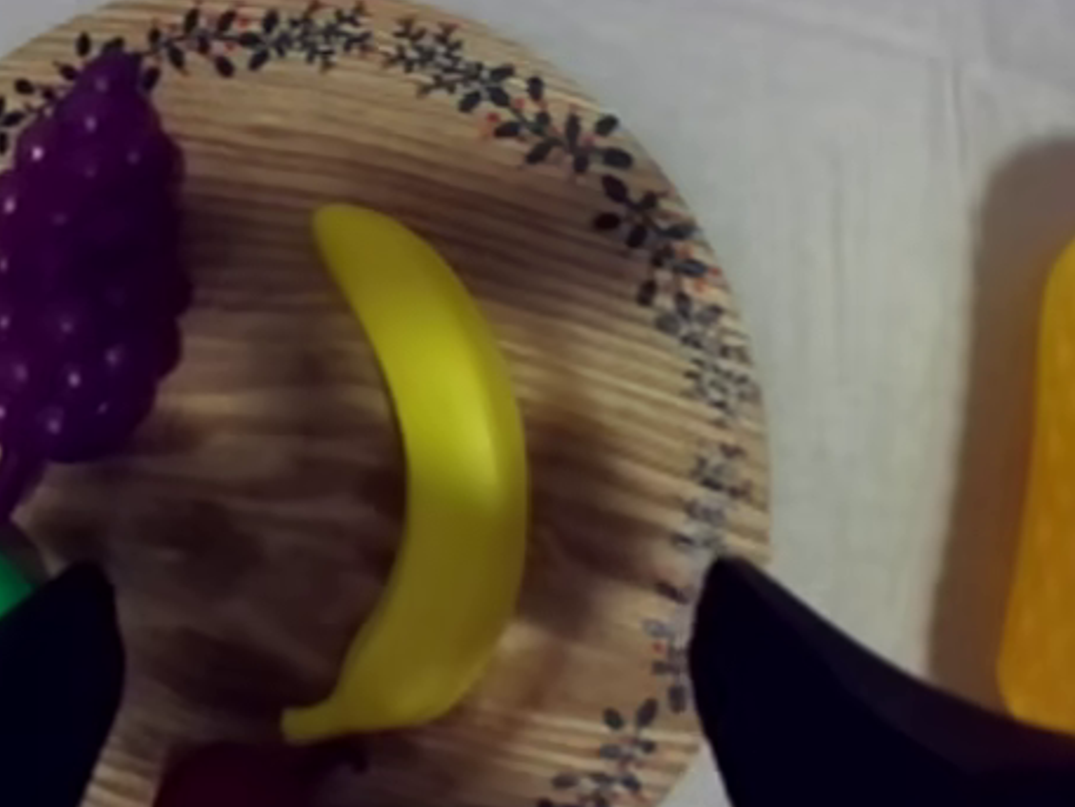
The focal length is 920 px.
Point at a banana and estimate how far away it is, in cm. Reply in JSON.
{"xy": [429, 634], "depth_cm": 22.4}
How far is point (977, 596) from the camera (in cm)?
25.9
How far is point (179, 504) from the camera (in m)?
0.254
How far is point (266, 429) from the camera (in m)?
0.253
